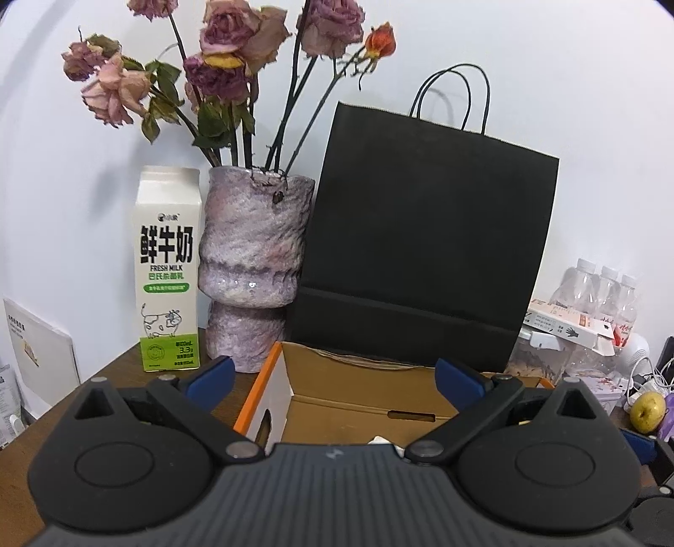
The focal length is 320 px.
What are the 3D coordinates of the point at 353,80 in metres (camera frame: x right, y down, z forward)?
(0.025, -0.272, 0.365)

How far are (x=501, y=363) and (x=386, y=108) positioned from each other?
0.352m

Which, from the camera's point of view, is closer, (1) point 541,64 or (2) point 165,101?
(2) point 165,101

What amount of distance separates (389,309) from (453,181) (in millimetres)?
146

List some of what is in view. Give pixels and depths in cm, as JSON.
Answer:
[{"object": "milk carton", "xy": [168, 269], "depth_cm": 29.4}, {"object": "black paper bag", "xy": [421, 235], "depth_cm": 30.2}, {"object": "open cardboard box", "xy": [370, 400], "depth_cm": 32.7}]

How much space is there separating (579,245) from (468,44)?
0.349 meters

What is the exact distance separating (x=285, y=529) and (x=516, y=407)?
7.8 centimetres

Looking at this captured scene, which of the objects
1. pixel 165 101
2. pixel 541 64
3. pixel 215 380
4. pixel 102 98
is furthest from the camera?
pixel 541 64

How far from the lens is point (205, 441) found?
0.060 metres

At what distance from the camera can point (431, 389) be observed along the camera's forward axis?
0.320m

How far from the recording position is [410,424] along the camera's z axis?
0.315 metres

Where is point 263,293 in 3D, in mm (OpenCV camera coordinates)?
(-75, 14, 324)

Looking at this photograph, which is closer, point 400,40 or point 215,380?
point 215,380

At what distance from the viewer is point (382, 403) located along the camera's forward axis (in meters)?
0.328

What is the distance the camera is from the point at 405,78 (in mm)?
357

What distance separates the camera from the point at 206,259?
12.50 inches

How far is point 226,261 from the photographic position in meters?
0.308

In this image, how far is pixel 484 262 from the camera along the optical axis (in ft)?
0.973
